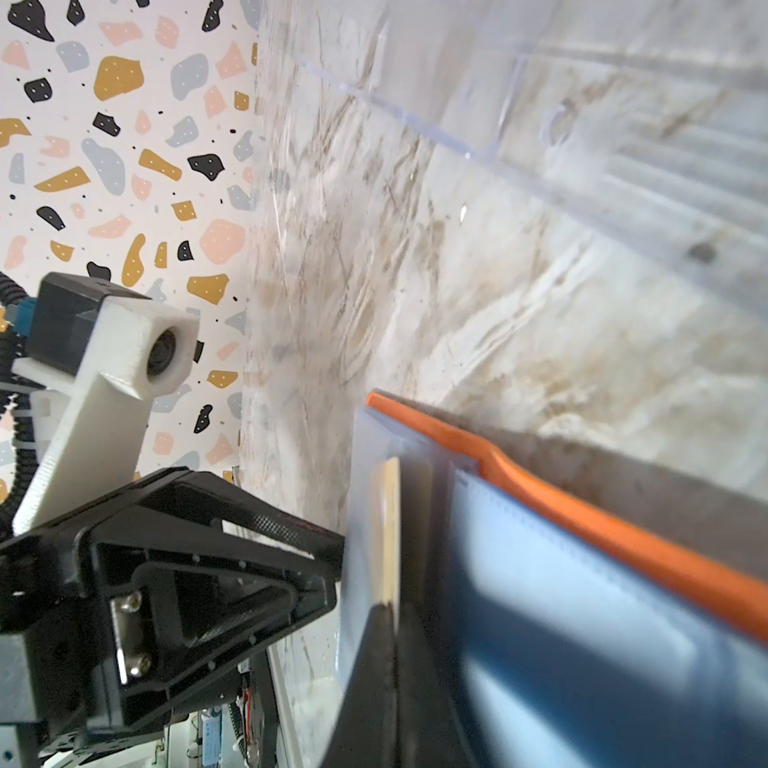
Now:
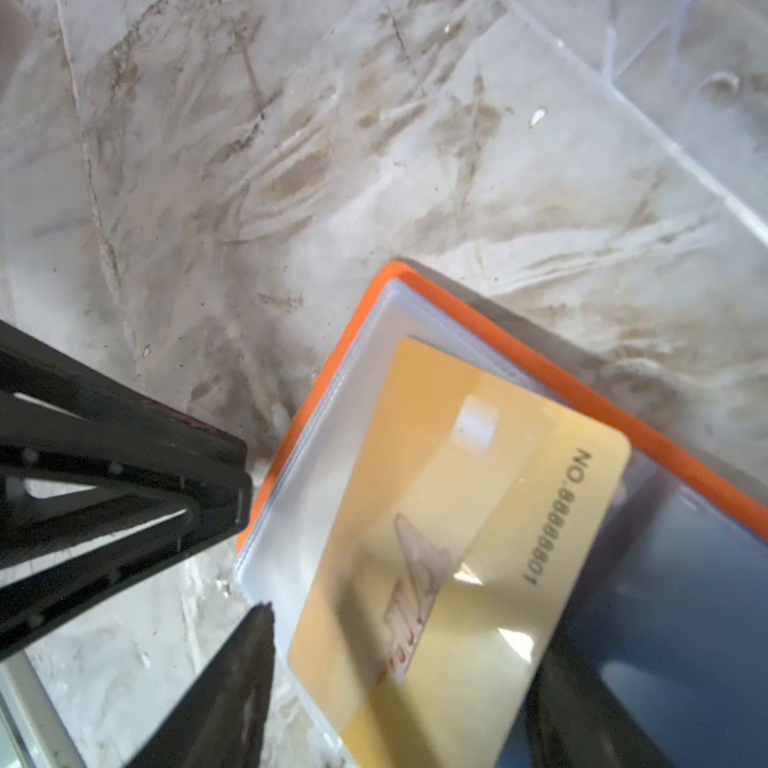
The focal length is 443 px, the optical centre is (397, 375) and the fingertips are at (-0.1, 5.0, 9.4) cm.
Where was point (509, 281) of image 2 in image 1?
[468, 363]
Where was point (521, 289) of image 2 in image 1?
[476, 369]
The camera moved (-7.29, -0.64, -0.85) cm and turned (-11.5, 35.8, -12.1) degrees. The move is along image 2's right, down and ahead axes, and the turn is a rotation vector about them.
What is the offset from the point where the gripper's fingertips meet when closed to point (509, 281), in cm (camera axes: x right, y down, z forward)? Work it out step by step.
Match in image 1: (468, 363)
Lens distortion: small
Corrected for the turn = (468, 363) rotated by (11.5, -35.8, 12.1) degrees = (186, 248)
Parallax in x = 186 - 509 = -323 px
Pixels from centre = 186 - 397 = -211 px
Depth = (focal length * move right - pixels from centre * move ahead) / parallax = (443 * (-7.29) - (-211) * (-0.85)) / (-323) = (-3229.47 - 179.35) / (-323) = -3408.82 / (-323) = 10.6 cm
Right of the camera ≈ 2.7 cm
Down from the camera ≈ -2.1 cm
From the fingertips = (right, down, depth) - fingertips = (2.7, -2.1, 10.6) - (-0.1, 5.0, 9.4) = (2.8, -7.1, 1.2) cm
Between the fingers? no
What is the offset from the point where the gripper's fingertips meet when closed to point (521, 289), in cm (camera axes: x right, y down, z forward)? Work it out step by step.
Match in image 1: (476, 369)
Lens distortion: small
Corrected for the turn = (476, 369) rotated by (11.5, -35.8, 12.1) degrees = (194, 258)
Parallax in x = 194 - 521 = -327 px
Pixels from centre = 194 - 397 = -203 px
Depth = (focal length * move right - pixels from centre * move ahead) / parallax = (443 * (-7.29) - (-203) * (-0.85)) / (-327) = (-3229.47 - 172.55) / (-327) = -3402.02 / (-327) = 10.4 cm
Right of the camera = (x - centre x) * depth / focal length = (521 - 397) * 10.4 / 443 = 2.9 cm
Down from the camera = (y - centre y) * depth / focal length = (289 - 375) * 10.4 / 443 = -2.0 cm
From the fingertips = (right, down, depth) - fingertips = (2.9, -2.0, 10.4) - (-0.1, 5.0, 9.4) = (3.0, -7.0, 1.0) cm
Between the fingers? no
